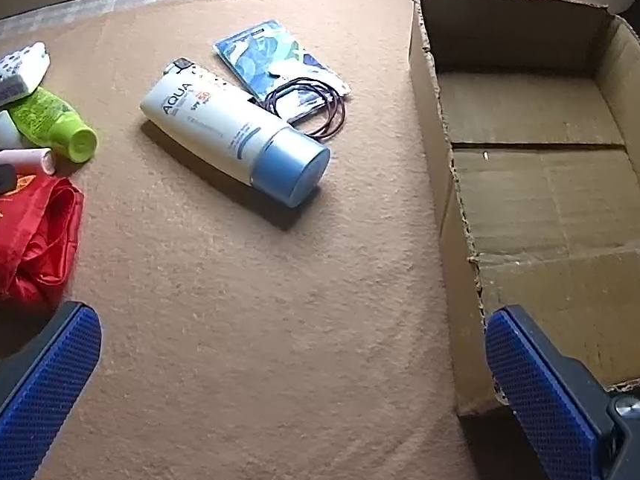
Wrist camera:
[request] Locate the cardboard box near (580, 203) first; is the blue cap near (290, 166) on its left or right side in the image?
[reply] left
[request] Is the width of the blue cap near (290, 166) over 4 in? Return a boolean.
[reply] false
